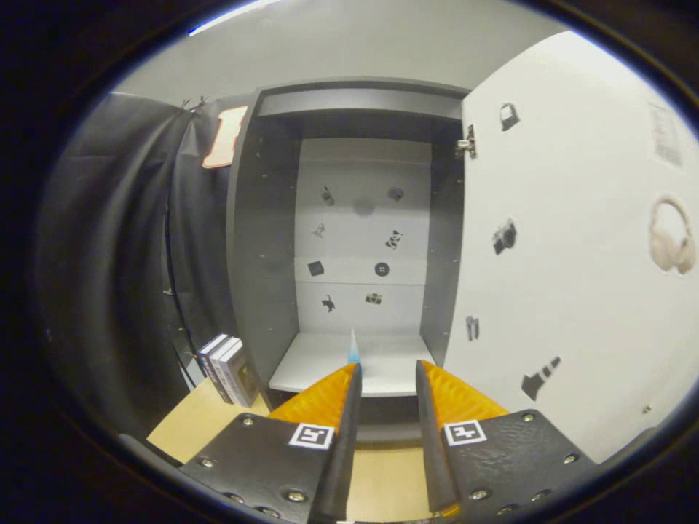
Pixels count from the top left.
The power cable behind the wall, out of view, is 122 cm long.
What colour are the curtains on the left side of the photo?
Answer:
Black
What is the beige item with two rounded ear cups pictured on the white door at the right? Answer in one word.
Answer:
Headphones
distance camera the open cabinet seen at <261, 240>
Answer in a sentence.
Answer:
It's about 0.450 metres away.
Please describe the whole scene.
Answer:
A grey cabinet stands open, with its white door swung out to the right and small pictures of objects on the door and the back panel. Dark curtains hang to the left, and some book-like items stand on a light wooden surface nearby. Two gripper fingers reach in from the bottom, in front of a small pointed blue and white item on the cabinet's floor.
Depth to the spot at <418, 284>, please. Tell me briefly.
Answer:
Roughly 0.633 metres.
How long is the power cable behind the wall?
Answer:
122 cm
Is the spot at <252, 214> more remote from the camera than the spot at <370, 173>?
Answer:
Nope
